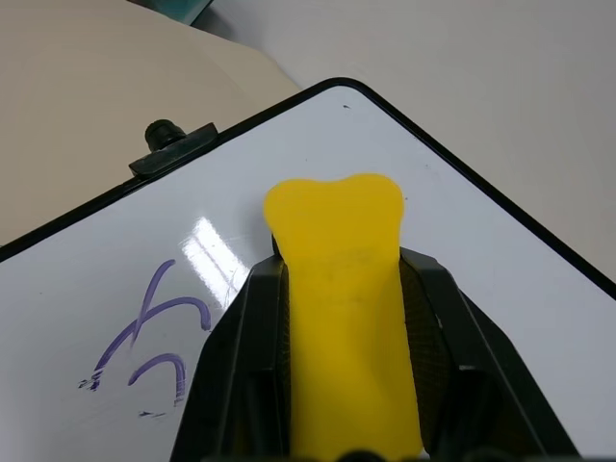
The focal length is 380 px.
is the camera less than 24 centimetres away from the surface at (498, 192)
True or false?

True.

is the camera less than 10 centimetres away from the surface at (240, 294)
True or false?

True.

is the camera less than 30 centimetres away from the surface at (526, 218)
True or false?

True.

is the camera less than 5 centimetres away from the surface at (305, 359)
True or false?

False.

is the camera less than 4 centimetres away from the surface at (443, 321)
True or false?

False.

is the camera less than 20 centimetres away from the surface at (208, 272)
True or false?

True.

